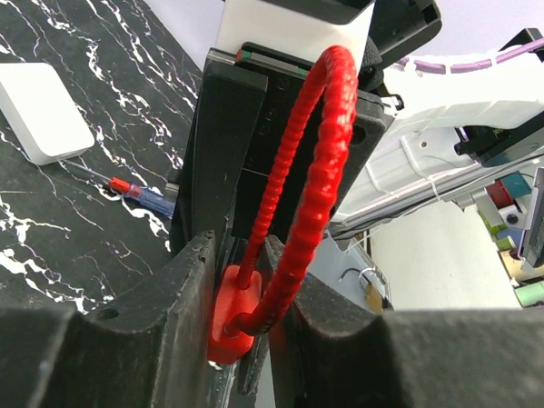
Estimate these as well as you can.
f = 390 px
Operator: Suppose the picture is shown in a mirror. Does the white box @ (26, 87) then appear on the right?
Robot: yes
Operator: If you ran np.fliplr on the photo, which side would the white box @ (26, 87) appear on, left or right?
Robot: right
